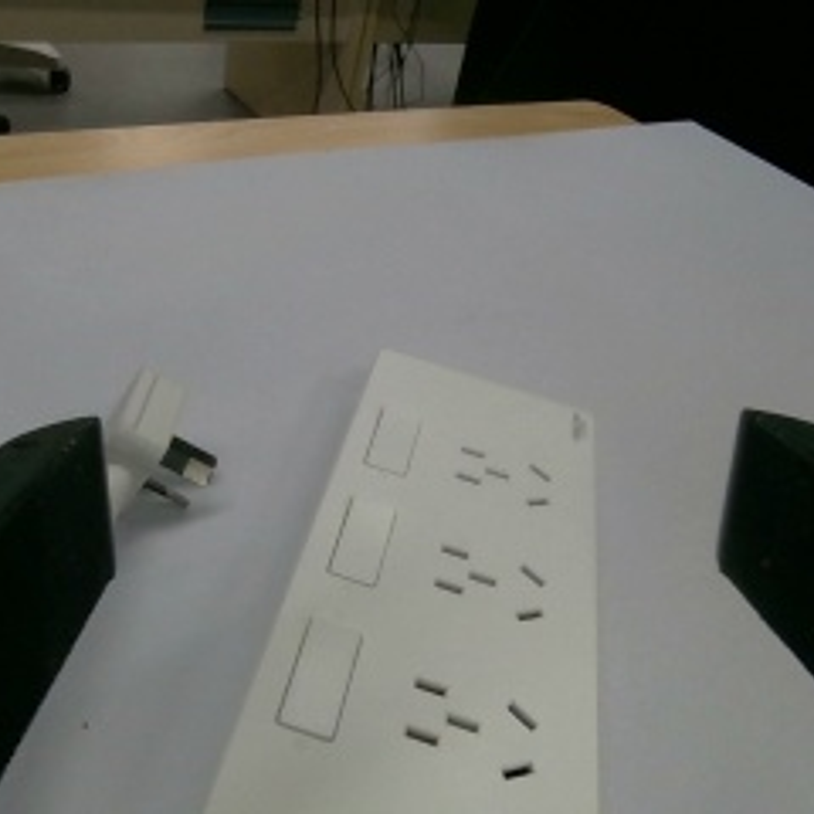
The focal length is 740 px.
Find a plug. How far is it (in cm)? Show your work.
Location: (147, 449)
Opposite edges: (145, 370), (165, 497)
Size in pixels = sqrt((165 - 145)**2 + (497 - 370)**2) = 129 px
Actual size ~ 4.0 cm
Depth = focal length * actual size / size in pixels = 740 * 4.0 / 129 = 22.9 cm
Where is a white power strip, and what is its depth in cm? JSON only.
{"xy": [422, 707], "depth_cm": 17.6}
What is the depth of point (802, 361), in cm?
38.7
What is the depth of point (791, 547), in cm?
8.4
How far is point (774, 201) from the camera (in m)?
0.557
